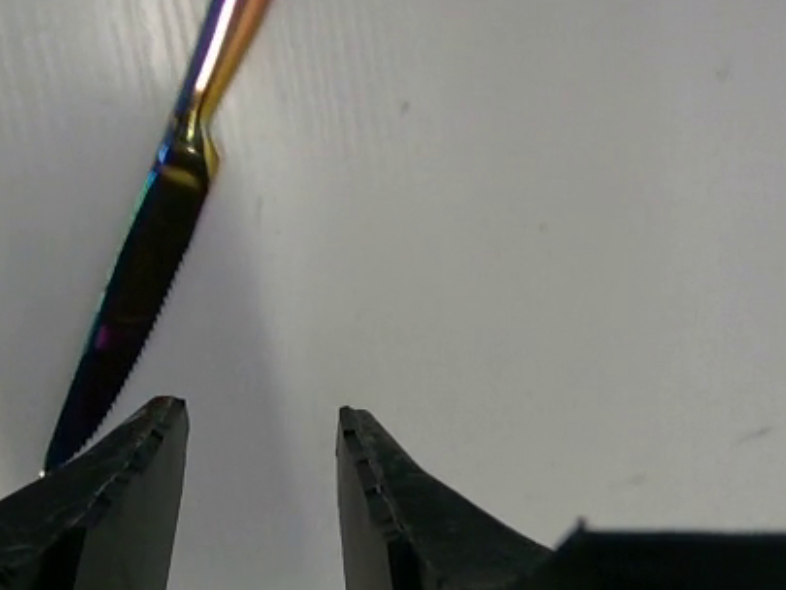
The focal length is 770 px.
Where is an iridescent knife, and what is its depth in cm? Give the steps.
Location: (185, 167)
Endpoints: (156, 160), (211, 179)
Span in pixels = sqrt((211 - 156)^2 + (179 - 160)^2) = 58 px
True span ≈ 1.8 cm
Distance = focal length * true span / span in pixels = 770 * 1.8 / 58 = 23.9 cm
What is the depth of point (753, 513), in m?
0.31
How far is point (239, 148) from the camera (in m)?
0.24
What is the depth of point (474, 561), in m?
0.07
